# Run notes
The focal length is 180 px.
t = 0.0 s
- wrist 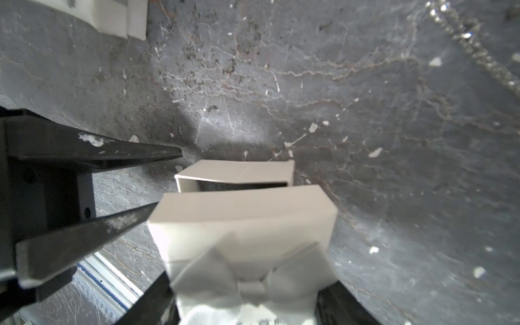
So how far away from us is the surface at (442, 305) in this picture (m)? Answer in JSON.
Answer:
{"value_m": 0.115}
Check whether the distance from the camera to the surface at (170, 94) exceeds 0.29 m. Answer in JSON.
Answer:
{"value": false}
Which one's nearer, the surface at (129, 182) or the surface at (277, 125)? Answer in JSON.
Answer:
{"value": "surface at (277, 125)"}
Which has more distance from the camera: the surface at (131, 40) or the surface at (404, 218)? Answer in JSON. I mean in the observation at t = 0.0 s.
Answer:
{"value": "surface at (131, 40)"}
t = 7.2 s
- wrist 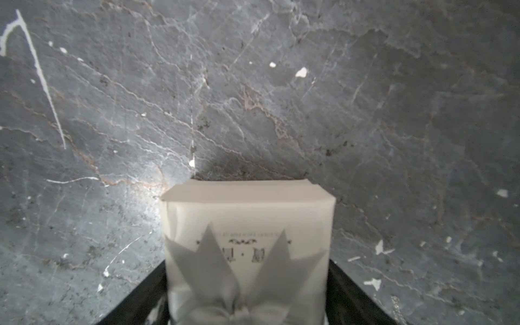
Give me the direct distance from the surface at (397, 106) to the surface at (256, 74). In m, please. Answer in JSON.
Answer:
{"value_m": 0.080}
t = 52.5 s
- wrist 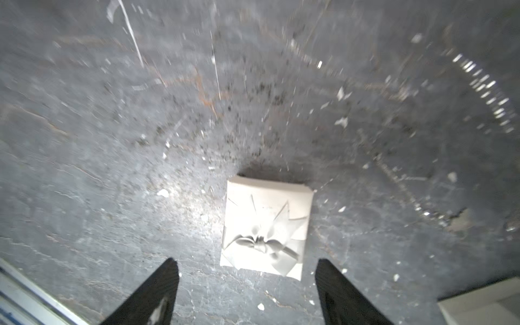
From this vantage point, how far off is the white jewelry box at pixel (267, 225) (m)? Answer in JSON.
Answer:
{"value_m": 0.148}
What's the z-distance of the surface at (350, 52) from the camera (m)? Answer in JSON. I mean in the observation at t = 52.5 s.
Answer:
{"value_m": 0.162}
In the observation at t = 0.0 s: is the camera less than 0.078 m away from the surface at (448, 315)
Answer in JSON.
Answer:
{"value": false}
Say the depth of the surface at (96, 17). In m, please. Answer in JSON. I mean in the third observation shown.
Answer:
{"value_m": 0.179}
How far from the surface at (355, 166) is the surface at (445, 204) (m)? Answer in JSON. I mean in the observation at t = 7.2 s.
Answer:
{"value_m": 0.061}
